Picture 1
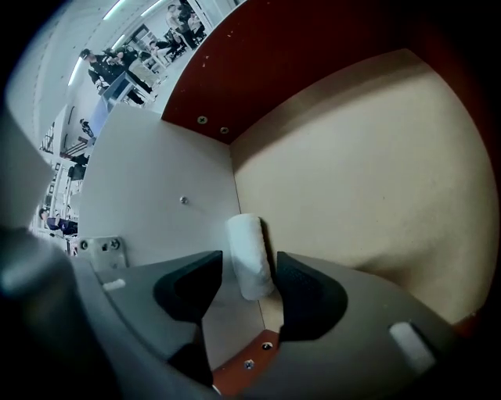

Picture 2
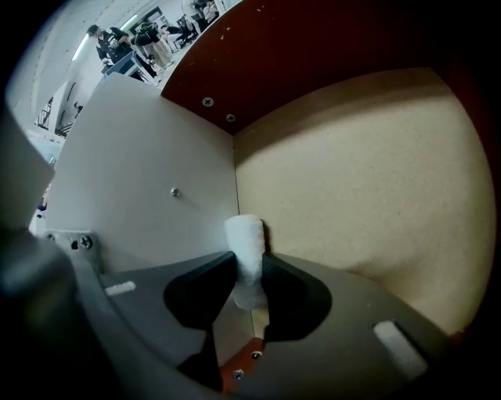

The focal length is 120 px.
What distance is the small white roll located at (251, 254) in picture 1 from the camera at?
9.8 cm
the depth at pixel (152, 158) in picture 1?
8.5 cm
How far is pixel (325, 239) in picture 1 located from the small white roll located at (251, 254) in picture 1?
6.3 cm
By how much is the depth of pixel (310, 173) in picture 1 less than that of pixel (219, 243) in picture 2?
2.2 cm
